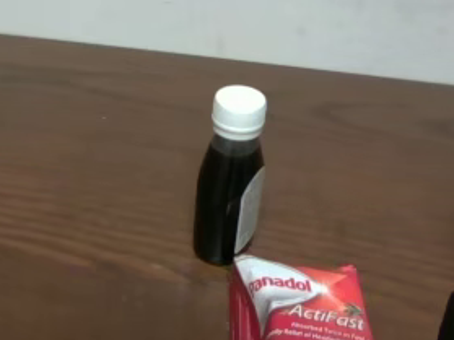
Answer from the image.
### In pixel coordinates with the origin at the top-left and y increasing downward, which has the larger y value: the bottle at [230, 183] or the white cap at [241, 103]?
the bottle

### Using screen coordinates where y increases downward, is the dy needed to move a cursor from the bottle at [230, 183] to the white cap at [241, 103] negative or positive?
negative

